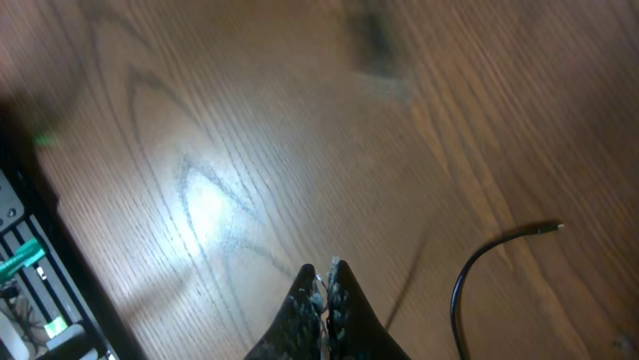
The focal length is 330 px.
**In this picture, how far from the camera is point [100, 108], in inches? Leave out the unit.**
14.0

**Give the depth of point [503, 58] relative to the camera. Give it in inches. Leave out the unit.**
11.8

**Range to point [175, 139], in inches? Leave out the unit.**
13.6

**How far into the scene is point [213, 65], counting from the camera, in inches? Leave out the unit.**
13.3

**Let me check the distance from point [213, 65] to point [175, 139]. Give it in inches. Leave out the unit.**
3.5

